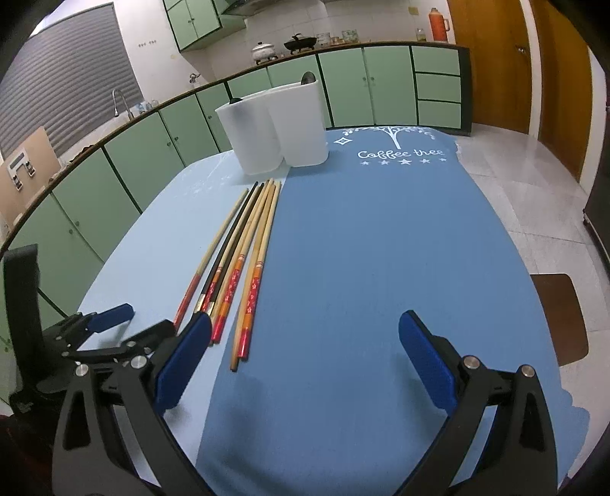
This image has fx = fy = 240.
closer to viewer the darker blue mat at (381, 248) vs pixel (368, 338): pixel (368, 338)
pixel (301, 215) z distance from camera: 250 mm
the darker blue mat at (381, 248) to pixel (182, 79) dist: 2788 mm
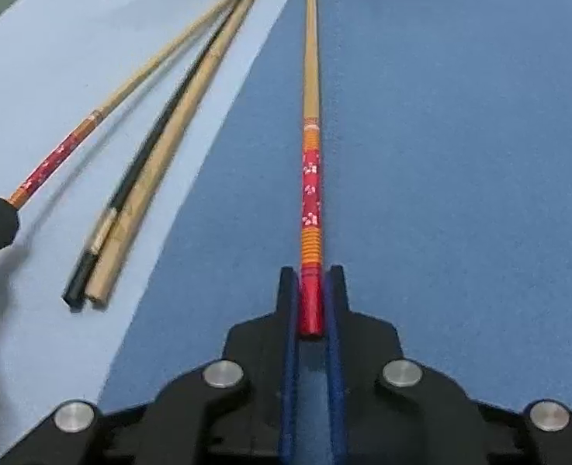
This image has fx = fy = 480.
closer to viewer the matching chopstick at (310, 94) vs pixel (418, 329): pixel (418, 329)
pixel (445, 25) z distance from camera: 224 mm
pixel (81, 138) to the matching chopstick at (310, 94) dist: 107 mm
